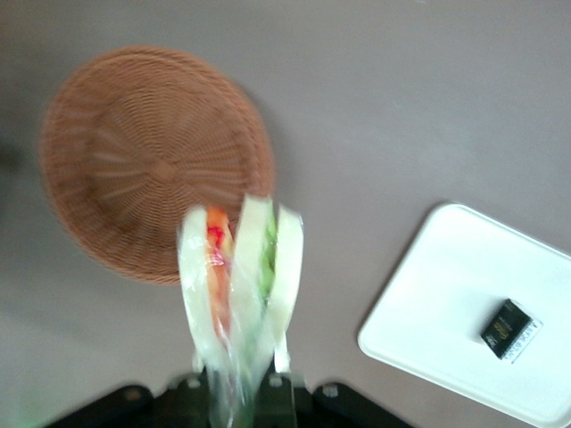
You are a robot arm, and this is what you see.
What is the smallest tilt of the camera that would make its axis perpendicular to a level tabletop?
Around 15 degrees
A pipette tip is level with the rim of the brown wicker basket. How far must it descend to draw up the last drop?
Around 4.6cm
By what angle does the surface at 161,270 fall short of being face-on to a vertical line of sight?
Around 56 degrees
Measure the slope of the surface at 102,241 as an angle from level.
Around 55 degrees
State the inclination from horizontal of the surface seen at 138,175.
Around 2 degrees
